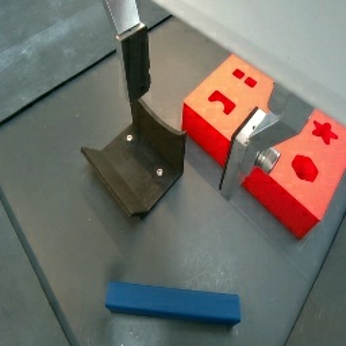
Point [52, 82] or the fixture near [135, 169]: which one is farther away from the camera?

point [52, 82]

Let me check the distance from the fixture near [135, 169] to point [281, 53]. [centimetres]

~28.9 centimetres

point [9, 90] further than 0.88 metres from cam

no

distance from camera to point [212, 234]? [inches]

~11.9 inches

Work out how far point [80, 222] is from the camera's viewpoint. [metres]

~0.308 metres

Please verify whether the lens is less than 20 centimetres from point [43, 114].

no

